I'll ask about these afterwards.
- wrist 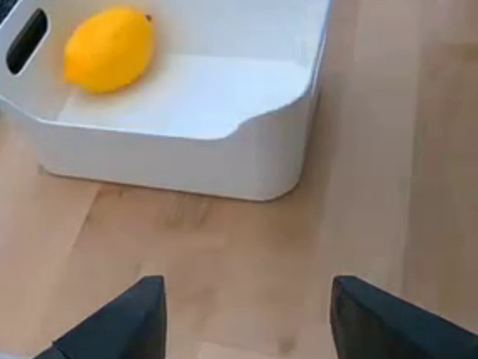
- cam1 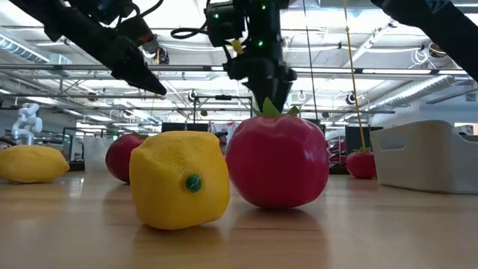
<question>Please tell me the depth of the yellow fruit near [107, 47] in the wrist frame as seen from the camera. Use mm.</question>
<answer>roughly 361 millimetres</answer>
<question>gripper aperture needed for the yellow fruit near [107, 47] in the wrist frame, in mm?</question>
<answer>roughly 64 millimetres</answer>
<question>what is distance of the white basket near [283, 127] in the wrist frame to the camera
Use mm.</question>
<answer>roughly 271 millimetres</answer>
